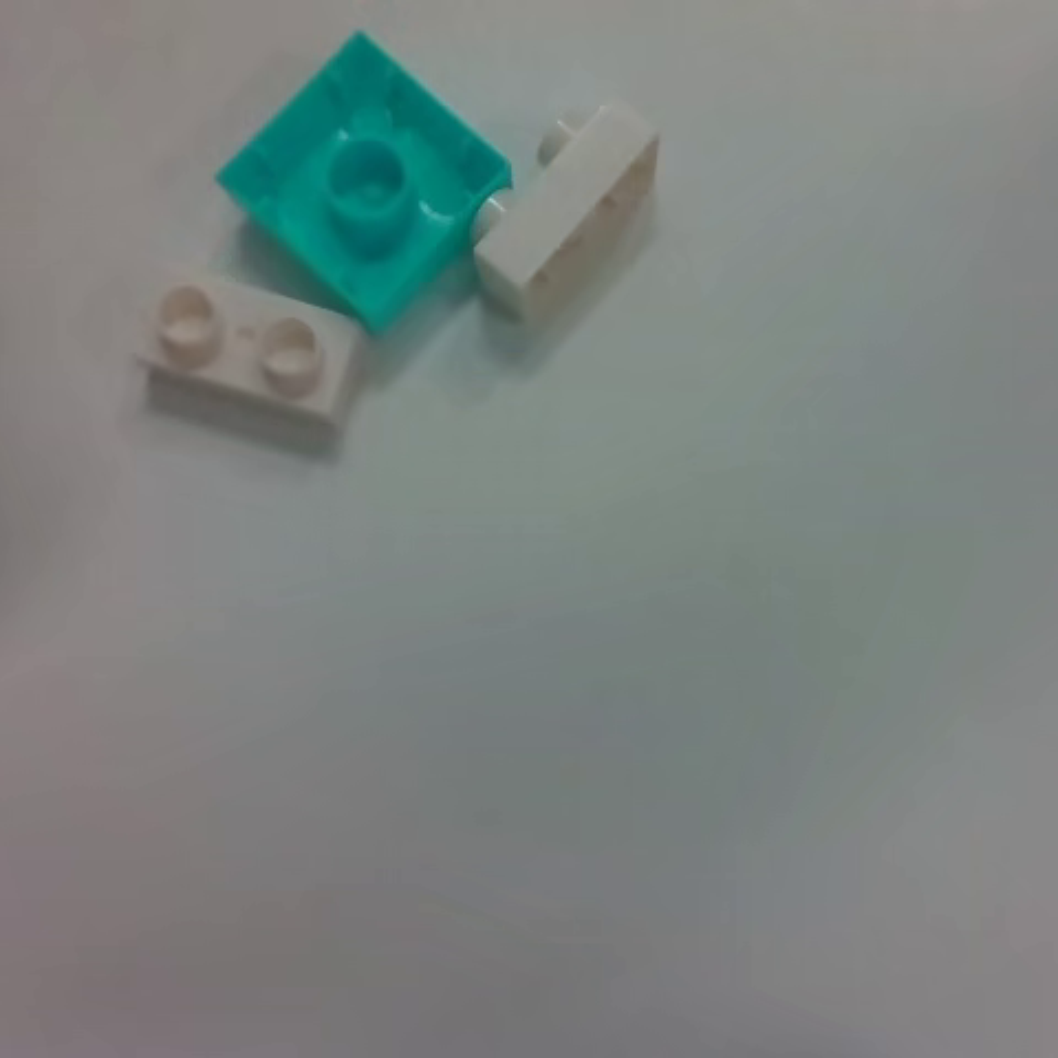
The teal block measures 3 cm across.
